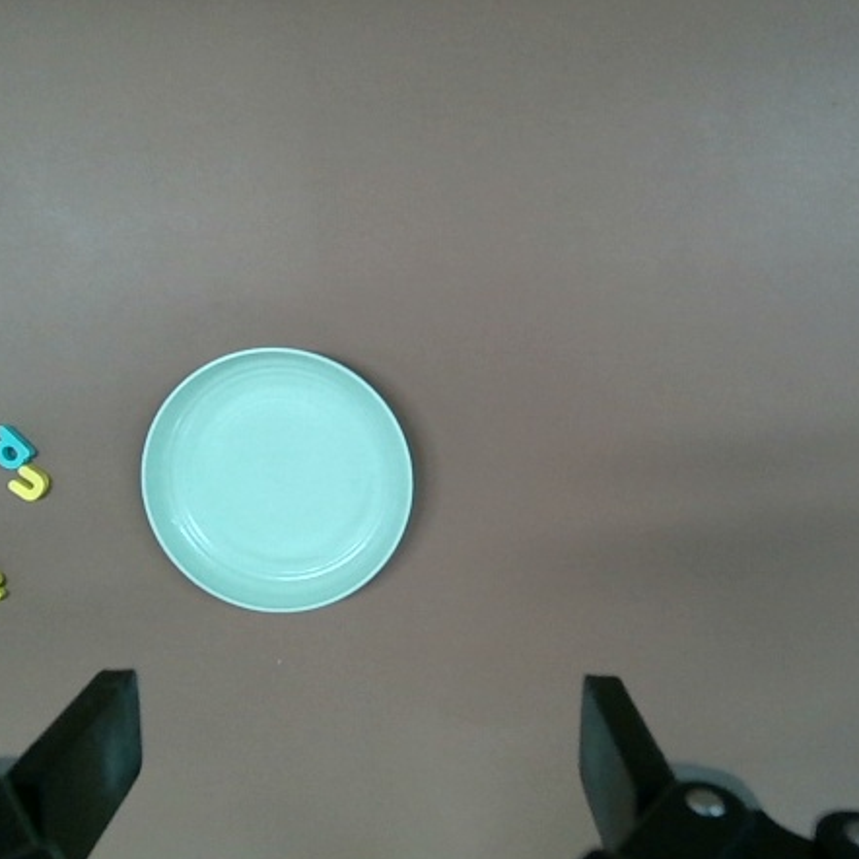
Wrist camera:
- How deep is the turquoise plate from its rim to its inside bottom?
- Around 18 millimetres.
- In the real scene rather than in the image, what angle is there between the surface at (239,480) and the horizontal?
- Around 2 deg.
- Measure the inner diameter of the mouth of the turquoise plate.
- Around 188 millimetres.
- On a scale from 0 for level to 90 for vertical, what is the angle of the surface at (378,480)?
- Around 21 deg.
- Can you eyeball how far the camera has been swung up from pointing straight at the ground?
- Around 9 deg.
